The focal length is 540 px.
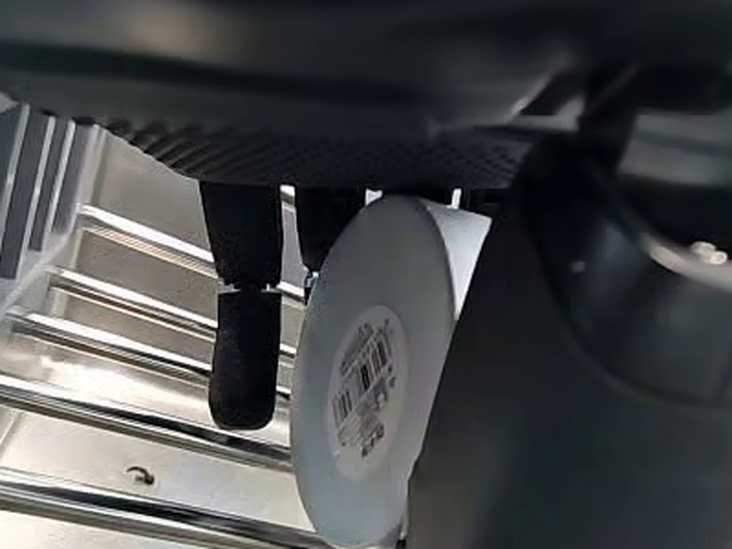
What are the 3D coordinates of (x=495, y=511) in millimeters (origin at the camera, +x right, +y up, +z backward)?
(13, -25, -54)

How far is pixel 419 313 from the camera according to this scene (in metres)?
0.08

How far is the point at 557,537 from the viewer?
0.170 feet

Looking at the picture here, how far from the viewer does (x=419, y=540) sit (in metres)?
0.07

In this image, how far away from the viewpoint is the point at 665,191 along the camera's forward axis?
0.05 m

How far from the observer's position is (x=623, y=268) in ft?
0.15

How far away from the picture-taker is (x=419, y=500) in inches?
2.60

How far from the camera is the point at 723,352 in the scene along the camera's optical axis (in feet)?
0.14

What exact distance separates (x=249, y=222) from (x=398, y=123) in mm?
88

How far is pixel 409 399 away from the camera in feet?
0.27

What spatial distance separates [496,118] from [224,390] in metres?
0.11

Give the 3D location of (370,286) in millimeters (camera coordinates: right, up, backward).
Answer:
(1, -2, -100)

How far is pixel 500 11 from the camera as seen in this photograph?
4.4 cm

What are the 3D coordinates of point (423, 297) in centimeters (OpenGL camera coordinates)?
(0.9, -0.3, -8.3)

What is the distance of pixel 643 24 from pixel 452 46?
0.57 inches

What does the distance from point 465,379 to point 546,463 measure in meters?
0.01

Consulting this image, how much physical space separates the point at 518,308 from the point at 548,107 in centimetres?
1.9
